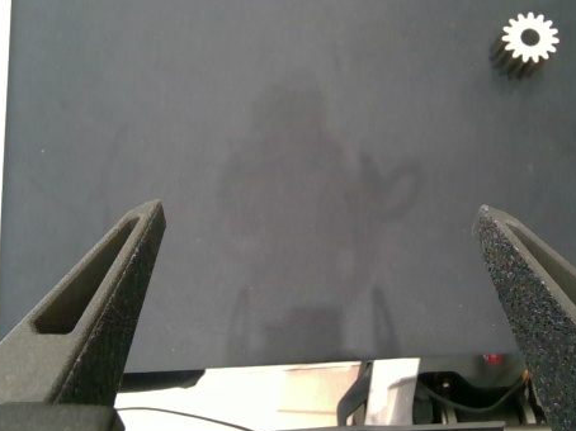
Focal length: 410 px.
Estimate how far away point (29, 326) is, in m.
0.076
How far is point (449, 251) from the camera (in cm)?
32.8
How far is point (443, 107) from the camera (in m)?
0.344
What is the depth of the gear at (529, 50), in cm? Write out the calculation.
True size: about 4.0 cm
Edge pixels: (506, 27), (542, 63)
Size in pixels = sqrt((542 - 506)^2 + (63 - 27)^2) = 51 px
Distance from the camera = focal length * true size / size in pixels = 410 * 4.0 / 51 = 32.2 cm
